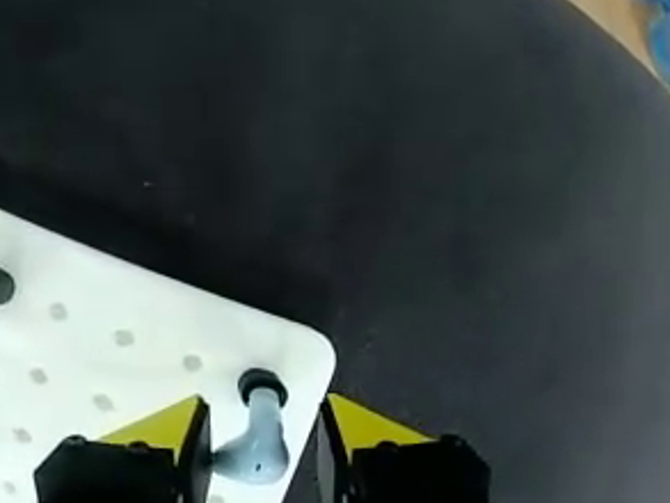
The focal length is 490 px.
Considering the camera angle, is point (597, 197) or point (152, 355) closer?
point (152, 355)

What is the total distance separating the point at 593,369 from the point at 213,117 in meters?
0.175

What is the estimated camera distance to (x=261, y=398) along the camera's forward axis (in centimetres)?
10.6

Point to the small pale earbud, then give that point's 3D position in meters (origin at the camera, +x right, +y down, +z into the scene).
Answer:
[252, 437], at (-0.016, 0.039, 0.095)

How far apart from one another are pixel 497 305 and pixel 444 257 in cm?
2.8

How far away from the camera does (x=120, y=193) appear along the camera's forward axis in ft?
0.415

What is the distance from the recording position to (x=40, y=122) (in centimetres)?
11.9

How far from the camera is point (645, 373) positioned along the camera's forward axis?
0.192 metres

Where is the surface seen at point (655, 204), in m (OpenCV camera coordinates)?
(0.156, -0.020, 0.196)

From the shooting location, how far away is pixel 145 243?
0.128 metres

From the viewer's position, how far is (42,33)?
11.9 cm

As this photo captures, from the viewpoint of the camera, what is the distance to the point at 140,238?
0.420ft

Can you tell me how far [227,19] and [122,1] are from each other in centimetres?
3.5

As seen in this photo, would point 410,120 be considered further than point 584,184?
No

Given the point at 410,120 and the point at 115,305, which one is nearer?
the point at 115,305

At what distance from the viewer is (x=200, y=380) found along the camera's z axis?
0.127 metres

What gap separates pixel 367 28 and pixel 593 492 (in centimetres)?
21.9

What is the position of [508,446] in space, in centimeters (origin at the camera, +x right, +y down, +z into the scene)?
(6.7, 7.3, 16.4)
